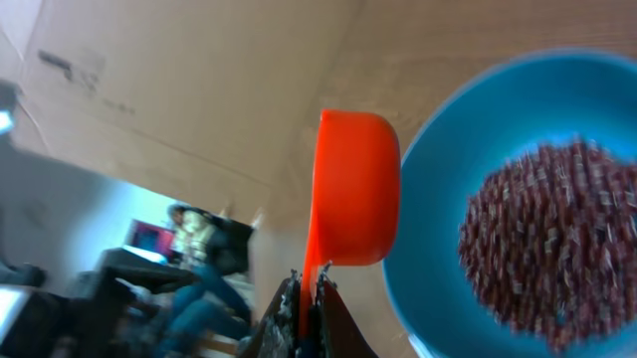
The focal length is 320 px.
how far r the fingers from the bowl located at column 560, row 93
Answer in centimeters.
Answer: 17.7 centimetres.
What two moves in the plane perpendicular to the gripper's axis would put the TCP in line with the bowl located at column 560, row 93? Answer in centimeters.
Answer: 13.4 centimetres right; 4.0 centimetres up.
